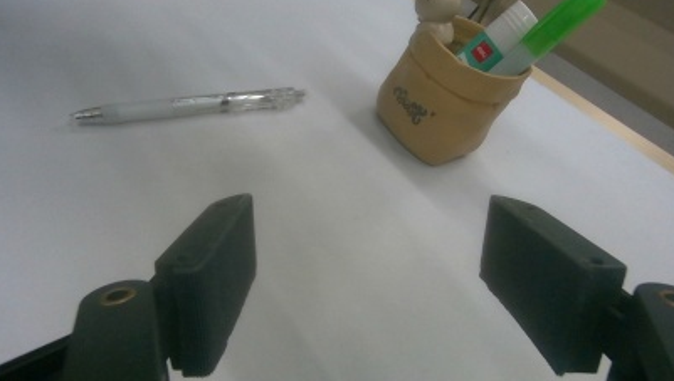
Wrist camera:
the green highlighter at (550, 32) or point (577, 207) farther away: point (577, 207)
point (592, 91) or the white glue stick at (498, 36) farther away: point (592, 91)
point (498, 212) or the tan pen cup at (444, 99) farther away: tan pen cup at (444, 99)
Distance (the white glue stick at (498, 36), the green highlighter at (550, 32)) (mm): 32
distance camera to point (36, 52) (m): 0.239
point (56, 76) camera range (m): 0.230
